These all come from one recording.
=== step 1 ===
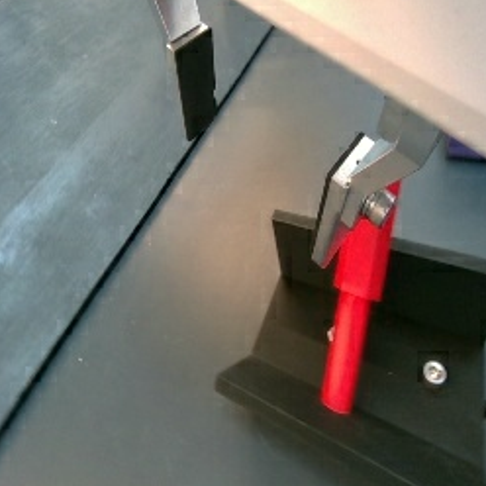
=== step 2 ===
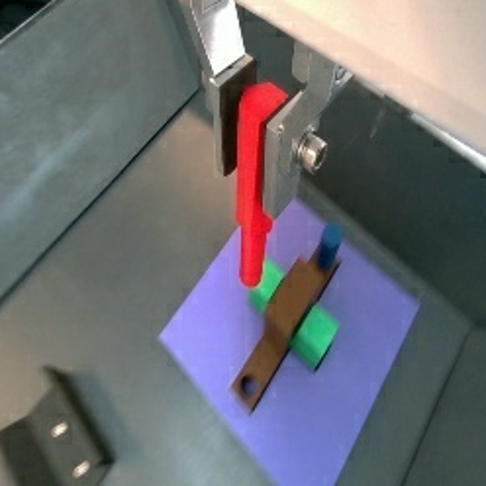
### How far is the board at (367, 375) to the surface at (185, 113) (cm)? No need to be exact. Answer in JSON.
{"result_cm": 45}

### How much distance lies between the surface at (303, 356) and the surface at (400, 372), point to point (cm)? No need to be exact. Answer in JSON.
{"result_cm": 15}

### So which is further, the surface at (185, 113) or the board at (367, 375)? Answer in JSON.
{"result": "surface at (185, 113)"}

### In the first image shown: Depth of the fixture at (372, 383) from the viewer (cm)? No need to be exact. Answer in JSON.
{"result_cm": 17}

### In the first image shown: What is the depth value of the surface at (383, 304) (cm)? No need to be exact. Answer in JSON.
{"result_cm": 18}

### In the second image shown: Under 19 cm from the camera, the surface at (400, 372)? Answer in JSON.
{"result": false}

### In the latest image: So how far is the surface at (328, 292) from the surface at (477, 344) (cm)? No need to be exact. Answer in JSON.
{"result_cm": 20}

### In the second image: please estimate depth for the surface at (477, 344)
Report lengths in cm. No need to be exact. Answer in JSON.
{"result_cm": 40}

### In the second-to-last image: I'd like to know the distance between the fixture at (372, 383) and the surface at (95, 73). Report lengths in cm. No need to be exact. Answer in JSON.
{"result_cm": 32}

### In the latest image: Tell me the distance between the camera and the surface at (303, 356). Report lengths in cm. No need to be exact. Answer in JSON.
{"result_cm": 36}

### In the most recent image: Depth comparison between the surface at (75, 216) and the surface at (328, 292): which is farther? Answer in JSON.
{"result": "surface at (75, 216)"}

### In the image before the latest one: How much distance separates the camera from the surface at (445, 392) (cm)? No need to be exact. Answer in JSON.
{"result_cm": 16}

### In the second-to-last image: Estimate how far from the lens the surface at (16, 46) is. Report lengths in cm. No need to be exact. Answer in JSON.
{"result_cm": 28}

